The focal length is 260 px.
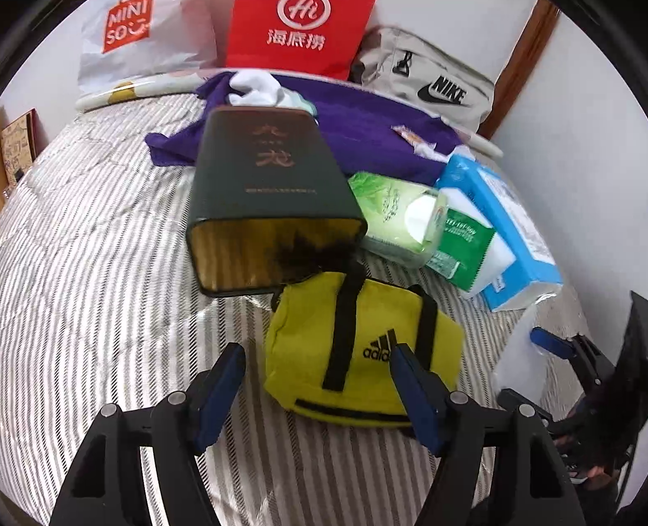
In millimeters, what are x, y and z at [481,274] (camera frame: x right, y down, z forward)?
(120, 7, 167)

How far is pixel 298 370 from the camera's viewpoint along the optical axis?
96 millimetres

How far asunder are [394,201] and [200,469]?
19.1 cm

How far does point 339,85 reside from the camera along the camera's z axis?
1.068 ft

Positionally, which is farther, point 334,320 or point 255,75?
point 255,75

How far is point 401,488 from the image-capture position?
96 millimetres

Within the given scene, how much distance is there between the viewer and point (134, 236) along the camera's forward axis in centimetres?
13.9

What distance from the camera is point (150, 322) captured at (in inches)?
4.47

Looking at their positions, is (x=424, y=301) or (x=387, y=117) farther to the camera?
(x=387, y=117)

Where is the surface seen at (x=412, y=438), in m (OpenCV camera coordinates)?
(0.053, 0.101, 0.115)

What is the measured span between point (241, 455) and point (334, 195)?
0.130 metres

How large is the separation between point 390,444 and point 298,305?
0.095 meters

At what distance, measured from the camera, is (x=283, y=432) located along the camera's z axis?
0.103m

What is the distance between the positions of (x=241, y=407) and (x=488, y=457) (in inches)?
6.94

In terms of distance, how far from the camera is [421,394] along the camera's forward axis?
0.244 feet

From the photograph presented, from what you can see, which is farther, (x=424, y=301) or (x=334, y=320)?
(x=424, y=301)

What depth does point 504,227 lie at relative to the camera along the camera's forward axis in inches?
6.68
